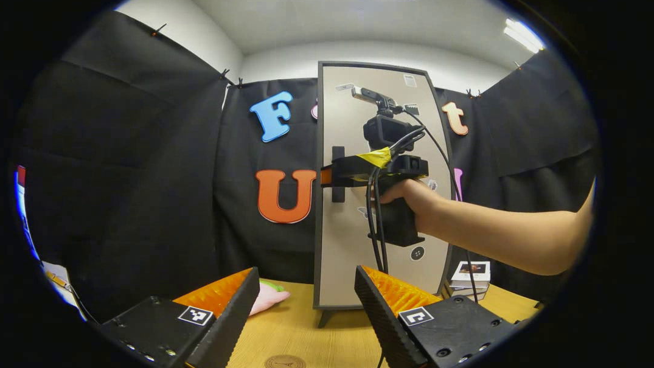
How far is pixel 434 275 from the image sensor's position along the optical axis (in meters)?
0.447

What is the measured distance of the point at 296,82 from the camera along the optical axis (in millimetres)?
1112

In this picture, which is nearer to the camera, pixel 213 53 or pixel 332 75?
pixel 332 75

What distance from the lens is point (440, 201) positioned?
0.756 ft

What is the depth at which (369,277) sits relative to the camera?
4.96 inches

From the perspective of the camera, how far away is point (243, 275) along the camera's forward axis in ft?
0.403

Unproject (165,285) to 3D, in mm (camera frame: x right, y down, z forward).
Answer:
(-741, 549, 546)

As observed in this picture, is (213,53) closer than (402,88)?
No

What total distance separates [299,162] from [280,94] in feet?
1.758

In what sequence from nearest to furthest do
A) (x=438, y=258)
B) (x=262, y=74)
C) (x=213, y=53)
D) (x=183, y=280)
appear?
1. (x=438, y=258)
2. (x=183, y=280)
3. (x=213, y=53)
4. (x=262, y=74)

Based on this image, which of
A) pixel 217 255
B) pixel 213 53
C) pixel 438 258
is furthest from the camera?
pixel 213 53

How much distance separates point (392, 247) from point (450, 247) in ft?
0.622

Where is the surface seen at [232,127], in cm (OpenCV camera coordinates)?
(-53.7, -37.2, 98.2)

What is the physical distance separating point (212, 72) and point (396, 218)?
4.070 feet

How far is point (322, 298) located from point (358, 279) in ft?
1.271

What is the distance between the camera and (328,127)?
48.8 cm

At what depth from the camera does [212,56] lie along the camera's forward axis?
4.018ft

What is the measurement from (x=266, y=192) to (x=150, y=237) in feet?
2.071

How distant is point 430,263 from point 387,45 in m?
2.330

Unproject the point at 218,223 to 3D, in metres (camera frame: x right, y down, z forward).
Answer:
(-0.567, 0.239, 0.888)

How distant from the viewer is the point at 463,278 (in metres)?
0.497

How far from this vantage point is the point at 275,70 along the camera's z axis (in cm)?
162.2

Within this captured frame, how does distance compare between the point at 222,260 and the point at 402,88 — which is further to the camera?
the point at 222,260
